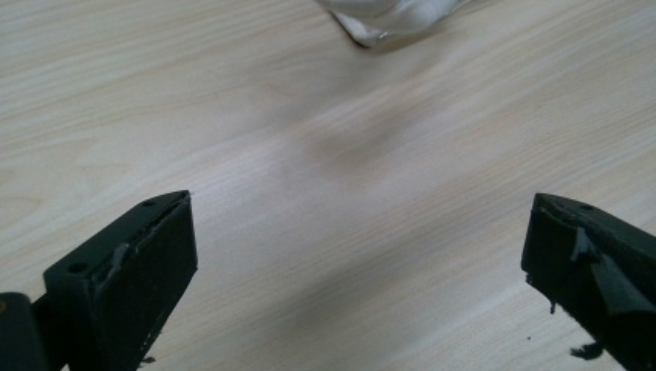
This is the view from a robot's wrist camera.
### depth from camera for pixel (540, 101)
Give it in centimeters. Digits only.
18.3

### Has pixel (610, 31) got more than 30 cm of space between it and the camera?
No.

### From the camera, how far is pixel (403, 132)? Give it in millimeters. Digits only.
174

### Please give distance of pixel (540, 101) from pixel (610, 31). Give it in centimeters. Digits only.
7.4

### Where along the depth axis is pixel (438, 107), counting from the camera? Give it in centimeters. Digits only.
18.0

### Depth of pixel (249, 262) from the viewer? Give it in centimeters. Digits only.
15.0

